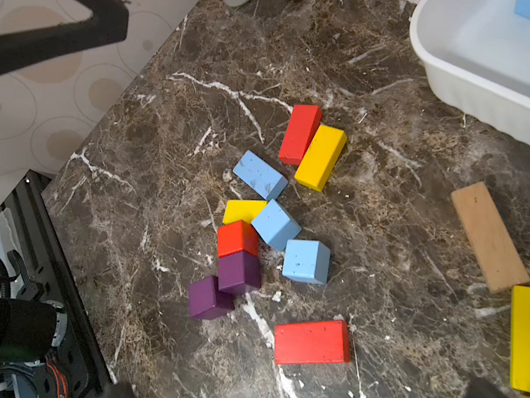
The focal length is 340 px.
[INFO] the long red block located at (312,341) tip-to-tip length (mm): 62
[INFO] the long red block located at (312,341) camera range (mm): 269
